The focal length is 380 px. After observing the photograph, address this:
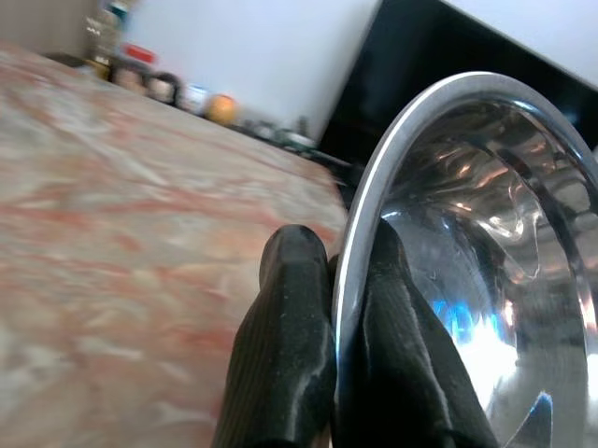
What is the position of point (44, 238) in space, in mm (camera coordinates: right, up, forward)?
(-199, -9, 296)

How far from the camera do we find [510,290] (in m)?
0.163

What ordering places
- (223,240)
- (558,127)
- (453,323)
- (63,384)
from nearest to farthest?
1. (558,127)
2. (453,323)
3. (63,384)
4. (223,240)

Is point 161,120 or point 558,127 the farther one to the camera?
point 161,120

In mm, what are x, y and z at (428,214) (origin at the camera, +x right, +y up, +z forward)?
(49, 5, 147)

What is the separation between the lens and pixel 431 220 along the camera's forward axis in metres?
0.148

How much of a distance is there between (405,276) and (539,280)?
123mm

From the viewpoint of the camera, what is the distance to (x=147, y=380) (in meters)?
0.227

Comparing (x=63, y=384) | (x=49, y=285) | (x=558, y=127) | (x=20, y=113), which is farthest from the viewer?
(x=20, y=113)

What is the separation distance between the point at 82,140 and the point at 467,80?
1.642 feet

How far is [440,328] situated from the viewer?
62 mm

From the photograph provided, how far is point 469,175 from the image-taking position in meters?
0.145

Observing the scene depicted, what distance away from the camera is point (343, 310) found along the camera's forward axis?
0.064m

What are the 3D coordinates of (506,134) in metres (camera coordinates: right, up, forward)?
(0.070, 0.031, 0.129)

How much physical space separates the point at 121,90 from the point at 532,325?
82.1cm

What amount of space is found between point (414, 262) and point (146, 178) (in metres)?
0.393

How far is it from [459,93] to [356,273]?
57 mm

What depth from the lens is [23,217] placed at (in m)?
0.309

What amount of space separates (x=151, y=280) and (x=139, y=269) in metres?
0.016

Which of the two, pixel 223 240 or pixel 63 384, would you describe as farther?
pixel 223 240

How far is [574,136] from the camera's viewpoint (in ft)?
0.422

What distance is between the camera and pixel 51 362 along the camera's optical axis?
213mm

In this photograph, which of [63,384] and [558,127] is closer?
[558,127]
